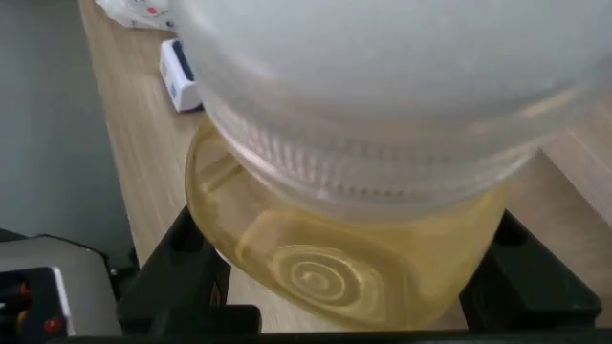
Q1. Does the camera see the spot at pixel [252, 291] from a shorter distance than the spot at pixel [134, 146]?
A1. Yes.

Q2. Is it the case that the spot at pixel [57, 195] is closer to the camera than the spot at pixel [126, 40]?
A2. No.

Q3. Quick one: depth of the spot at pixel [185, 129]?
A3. 0.45 m.

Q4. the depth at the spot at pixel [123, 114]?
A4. 0.43 m.

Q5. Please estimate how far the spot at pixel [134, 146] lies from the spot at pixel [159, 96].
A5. 0.10 m.

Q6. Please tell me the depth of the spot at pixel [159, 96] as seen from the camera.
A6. 0.47 m.

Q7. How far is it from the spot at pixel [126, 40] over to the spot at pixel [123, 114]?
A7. 0.16 m.

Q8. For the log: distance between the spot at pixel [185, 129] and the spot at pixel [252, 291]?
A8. 0.25 m.

